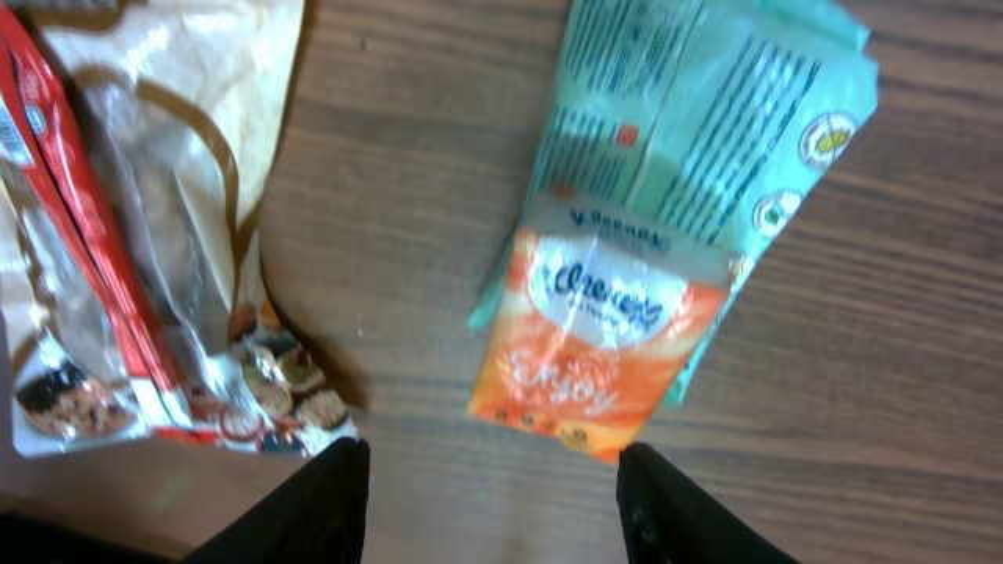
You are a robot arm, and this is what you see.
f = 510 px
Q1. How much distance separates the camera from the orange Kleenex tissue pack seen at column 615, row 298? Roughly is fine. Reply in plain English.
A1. The orange Kleenex tissue pack seen at column 615, row 298 is at a depth of 12 cm.

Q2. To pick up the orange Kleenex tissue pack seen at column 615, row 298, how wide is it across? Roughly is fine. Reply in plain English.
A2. The breadth of the orange Kleenex tissue pack seen at column 615, row 298 is about 5 cm.

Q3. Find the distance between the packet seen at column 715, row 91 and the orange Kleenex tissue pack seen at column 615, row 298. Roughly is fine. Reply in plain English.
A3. The Euclidean distance from the packet seen at column 715, row 91 to the orange Kleenex tissue pack seen at column 615, row 298 measures 5 cm.

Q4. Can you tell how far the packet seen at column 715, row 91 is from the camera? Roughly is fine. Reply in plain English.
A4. Seen from the camera, the packet seen at column 715, row 91 lies at a depth of 12 cm.

